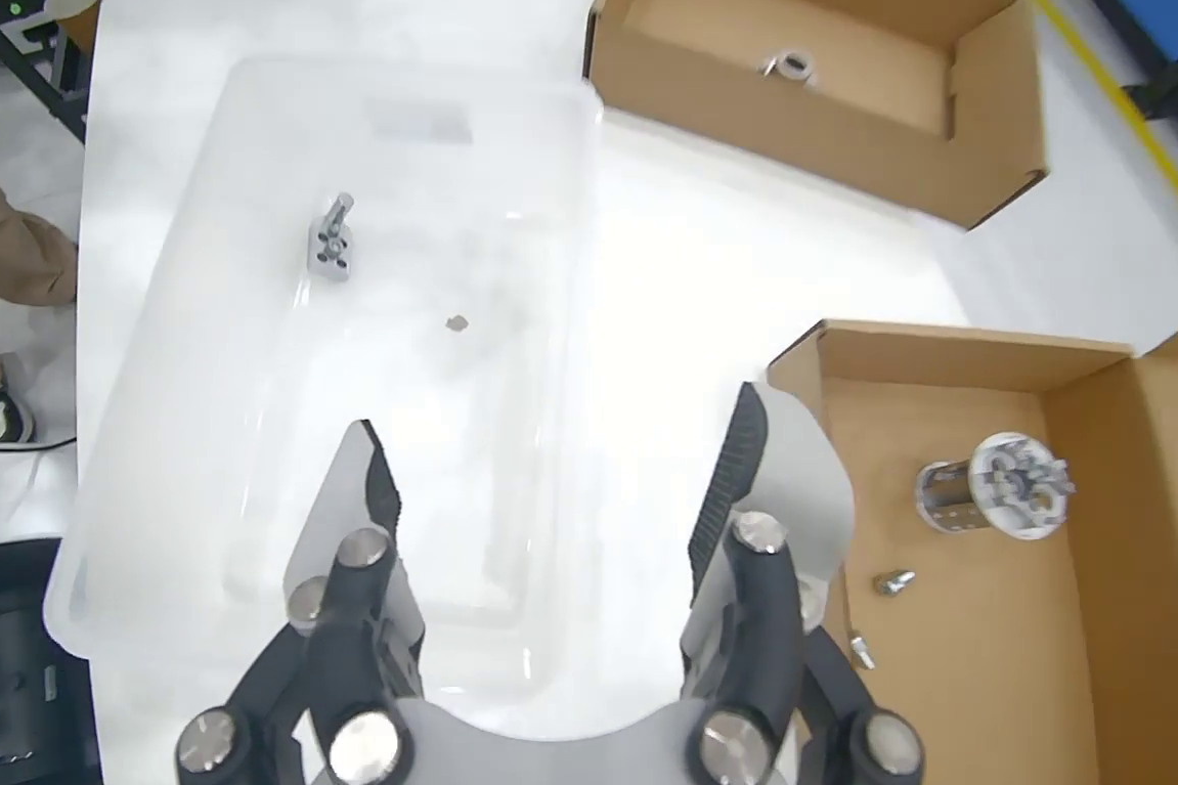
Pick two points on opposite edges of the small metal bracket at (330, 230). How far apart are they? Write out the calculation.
Real size ≈ 4.9 cm
Edges: (329, 278), (331, 205)
Apparent size = sqrt((331 - 329)^2 + (278 - 205)^2) = 73 px
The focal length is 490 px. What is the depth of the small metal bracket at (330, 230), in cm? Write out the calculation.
Depth = focal length * real size / apparent size = 490 * 4.9 / 73 = 32.9 cm
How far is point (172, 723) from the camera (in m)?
0.24
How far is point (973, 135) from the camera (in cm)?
36.5
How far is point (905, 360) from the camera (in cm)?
29.0
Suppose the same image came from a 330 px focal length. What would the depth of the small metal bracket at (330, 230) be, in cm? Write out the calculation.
Depth = focal length * real size / apparent size = 330 * 4.9 / 73 = 22.2 cm
